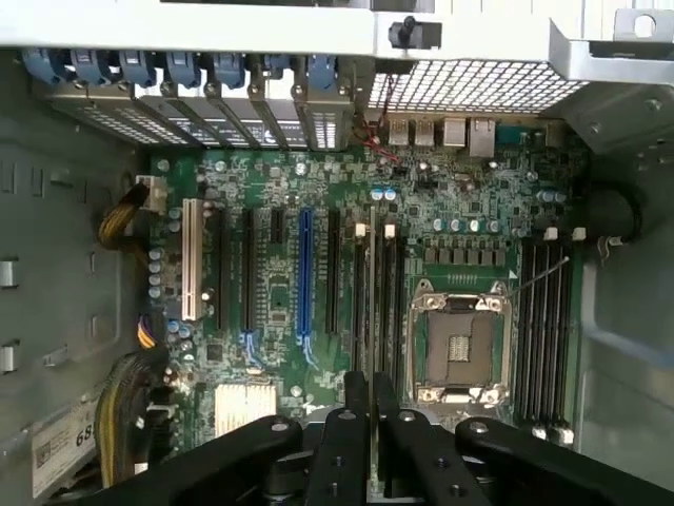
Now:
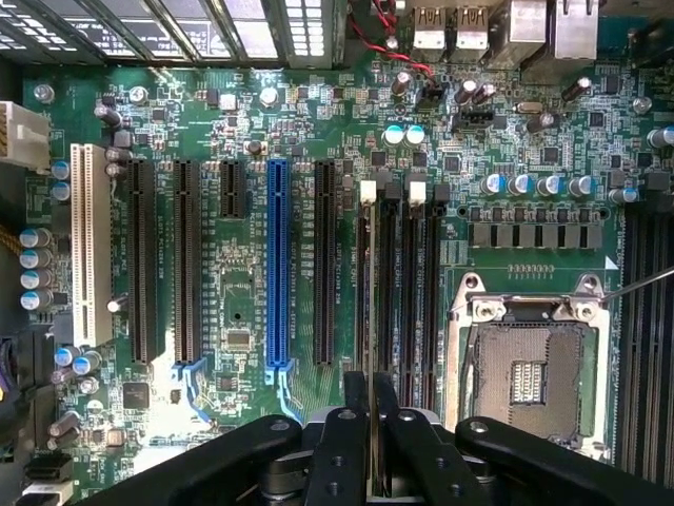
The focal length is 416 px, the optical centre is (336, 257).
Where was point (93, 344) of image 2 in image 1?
[193, 318]
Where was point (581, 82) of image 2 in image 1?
[491, 164]
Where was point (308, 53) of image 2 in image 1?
[325, 145]
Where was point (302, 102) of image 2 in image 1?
[321, 172]
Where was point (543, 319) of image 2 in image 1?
[469, 309]
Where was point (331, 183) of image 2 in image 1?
[338, 224]
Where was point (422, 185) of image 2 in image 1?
[393, 227]
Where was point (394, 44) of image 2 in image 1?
[377, 140]
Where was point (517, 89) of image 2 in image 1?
[454, 165]
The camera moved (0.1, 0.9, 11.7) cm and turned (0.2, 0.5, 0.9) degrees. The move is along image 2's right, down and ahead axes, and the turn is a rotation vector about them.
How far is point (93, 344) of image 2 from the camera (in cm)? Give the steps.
Same point in image 1: (193, 318)
Lens distortion: small
Corrected for the turn = (193, 318) rotated by (-0.2, -0.5, -0.9) degrees = (190, 322)
Disparity in x = 190 − 93 = 97 px
Pixels from centre = 190 − 336 = -146 px
Depth = (focal length × move right − pixels from centre × move ahead) / disparity = (416 × 0.1 − (-146) × 11.7) / 97 = (41.6 − (-1708.2)) / 97 = 1749.8 / 97 = 18.0 cm
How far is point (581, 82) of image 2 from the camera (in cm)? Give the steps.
Same point in image 1: (491, 164)
Lens distortion: small
Corrected for the turn = (491, 164) rotated by (-0.2, -0.5, -0.9) degrees = (485, 163)
Disparity in x = 485 − 581 = -96 px
Pixels from centre = 485 − 336 = 149 px
Depth = (focal length × move right − pixels from centre × move ahead) / disparity = (416 × 0.1 − 149 × 11.7) / (-96) = (41.6 − 1743.3) / (-96) = -1701.7 / (-96) = 17.7 cm
